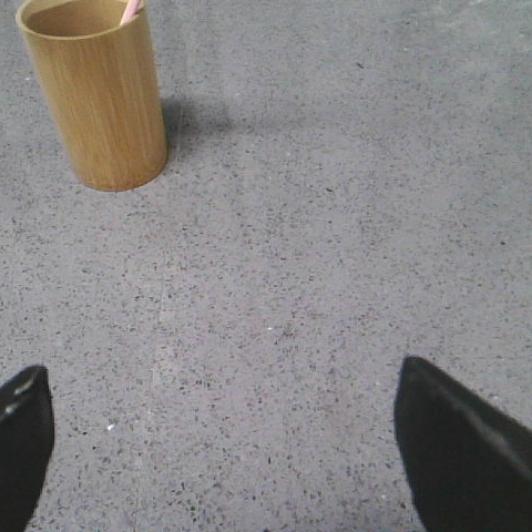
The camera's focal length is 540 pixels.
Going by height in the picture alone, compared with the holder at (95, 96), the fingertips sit lower.
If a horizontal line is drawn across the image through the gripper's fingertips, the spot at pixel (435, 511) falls below it.
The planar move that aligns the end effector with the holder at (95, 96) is 3.5 inches left and 1.6 inches up.
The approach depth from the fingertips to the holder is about 10.9 inches.
